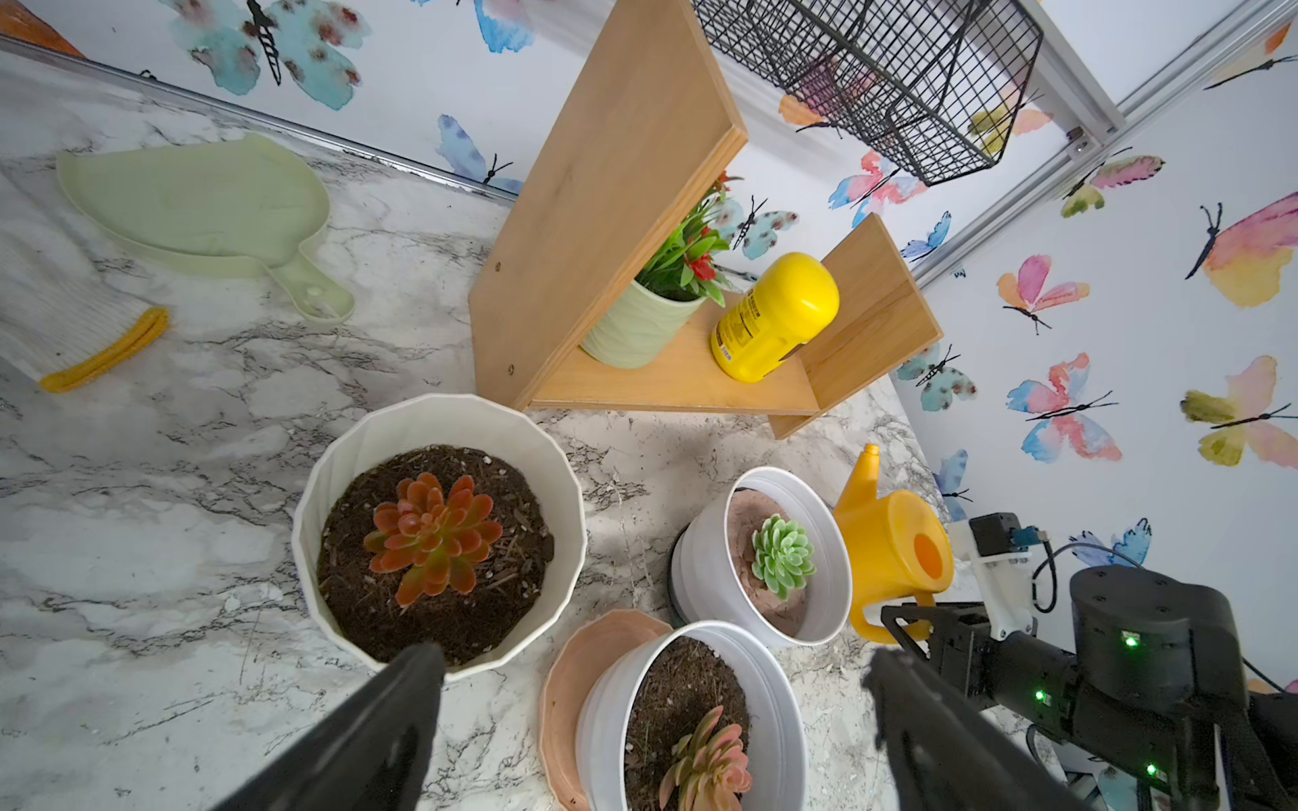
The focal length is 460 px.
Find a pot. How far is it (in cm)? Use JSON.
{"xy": [466, 420], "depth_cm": 28.0}
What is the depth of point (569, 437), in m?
0.44
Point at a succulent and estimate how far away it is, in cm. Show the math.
Pixel: (435, 536)
Endpoints: (419, 475), (445, 588)
Apparent size = √((445 - 419)² + (588 - 475)²) = 116 px
True size ≈ 5.9 cm
Depth = focal length × true size / apparent size = 460 × 5.9 / 116 = 23.4 cm
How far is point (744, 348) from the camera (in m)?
0.44
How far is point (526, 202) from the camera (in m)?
0.35
